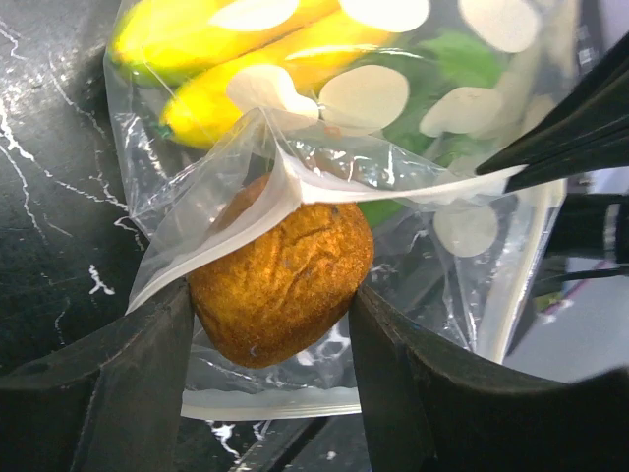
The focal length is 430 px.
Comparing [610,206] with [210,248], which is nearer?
[210,248]

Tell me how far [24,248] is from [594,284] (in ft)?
2.02

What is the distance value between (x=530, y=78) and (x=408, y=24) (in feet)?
0.18

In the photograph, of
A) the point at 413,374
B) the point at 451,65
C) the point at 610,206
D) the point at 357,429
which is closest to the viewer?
the point at 413,374

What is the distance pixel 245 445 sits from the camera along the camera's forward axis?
237 mm

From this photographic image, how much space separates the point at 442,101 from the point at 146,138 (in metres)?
0.12

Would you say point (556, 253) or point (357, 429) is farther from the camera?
point (556, 253)

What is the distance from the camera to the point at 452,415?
6.2 centimetres

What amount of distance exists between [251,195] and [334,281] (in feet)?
0.12

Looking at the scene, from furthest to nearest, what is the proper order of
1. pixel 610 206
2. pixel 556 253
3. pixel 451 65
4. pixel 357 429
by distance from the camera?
pixel 556 253 → pixel 610 206 → pixel 357 429 → pixel 451 65

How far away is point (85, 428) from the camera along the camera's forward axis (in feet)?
0.20

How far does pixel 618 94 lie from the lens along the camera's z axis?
0.13 metres

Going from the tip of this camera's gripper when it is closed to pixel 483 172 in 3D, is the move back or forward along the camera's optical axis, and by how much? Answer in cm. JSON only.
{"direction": "forward", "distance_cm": 1.9}

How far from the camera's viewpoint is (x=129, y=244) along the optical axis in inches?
7.38

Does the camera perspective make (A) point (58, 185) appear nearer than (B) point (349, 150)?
No

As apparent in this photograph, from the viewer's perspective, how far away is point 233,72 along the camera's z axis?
12.9cm

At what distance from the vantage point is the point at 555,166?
5.96 inches

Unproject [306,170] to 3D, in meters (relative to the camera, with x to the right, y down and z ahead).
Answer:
(-0.002, -0.018, 0.116)

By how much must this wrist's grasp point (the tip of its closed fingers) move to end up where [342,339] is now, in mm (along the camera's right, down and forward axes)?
(33, 49, 132)

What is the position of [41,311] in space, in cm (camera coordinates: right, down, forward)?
(-11.3, 3.1, 16.6)

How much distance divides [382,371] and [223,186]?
0.235ft

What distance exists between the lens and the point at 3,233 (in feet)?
0.51

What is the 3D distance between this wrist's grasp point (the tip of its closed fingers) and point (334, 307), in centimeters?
2.8

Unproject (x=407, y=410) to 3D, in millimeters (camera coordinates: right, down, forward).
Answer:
(18, 33, 82)

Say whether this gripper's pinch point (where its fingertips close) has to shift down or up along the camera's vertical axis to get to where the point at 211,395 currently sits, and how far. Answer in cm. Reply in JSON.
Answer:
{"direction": "down", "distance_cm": 6.2}

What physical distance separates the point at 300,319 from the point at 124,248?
0.341ft

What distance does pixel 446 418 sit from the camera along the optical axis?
6.4cm
